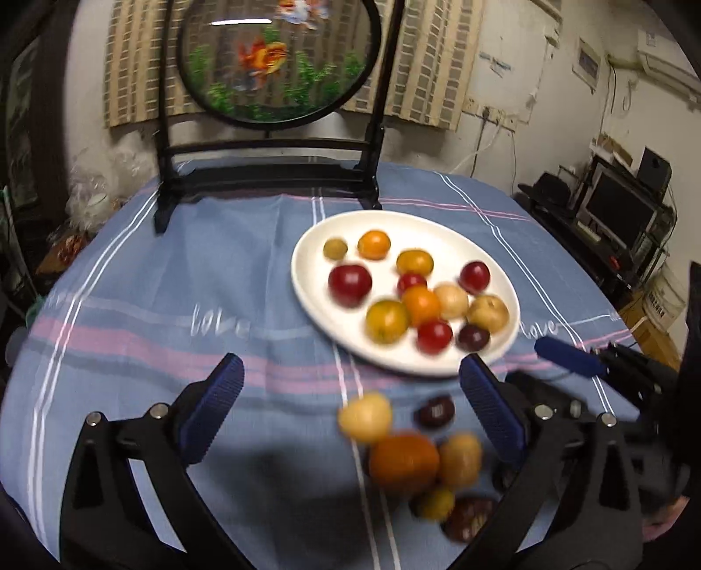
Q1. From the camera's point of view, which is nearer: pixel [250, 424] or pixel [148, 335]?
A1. pixel [250, 424]

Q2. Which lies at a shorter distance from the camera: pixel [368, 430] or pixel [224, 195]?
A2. pixel [368, 430]

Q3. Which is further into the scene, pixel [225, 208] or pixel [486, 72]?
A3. pixel [486, 72]

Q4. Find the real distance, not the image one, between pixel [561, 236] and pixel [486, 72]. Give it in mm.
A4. 802 millimetres

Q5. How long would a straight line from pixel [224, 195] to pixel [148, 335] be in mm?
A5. 288 millimetres

